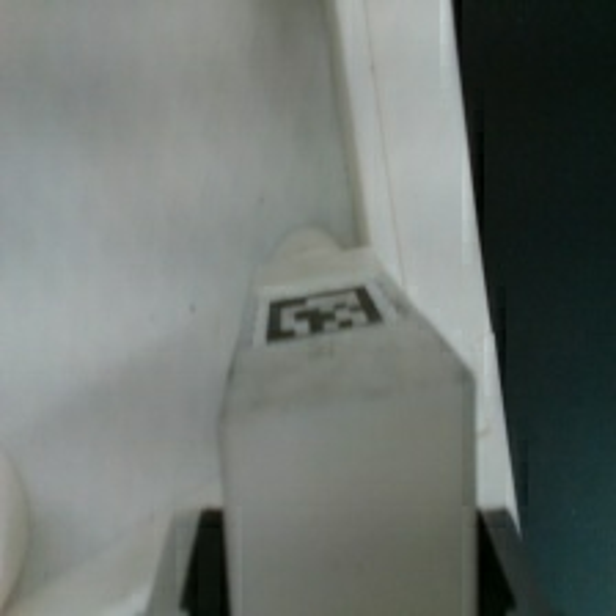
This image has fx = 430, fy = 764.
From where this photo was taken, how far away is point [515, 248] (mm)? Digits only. 143
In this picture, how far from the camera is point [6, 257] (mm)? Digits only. 131
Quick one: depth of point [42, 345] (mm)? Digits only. 135
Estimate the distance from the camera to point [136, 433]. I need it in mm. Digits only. 141
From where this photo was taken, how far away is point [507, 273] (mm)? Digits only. 144
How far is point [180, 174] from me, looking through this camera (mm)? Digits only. 130
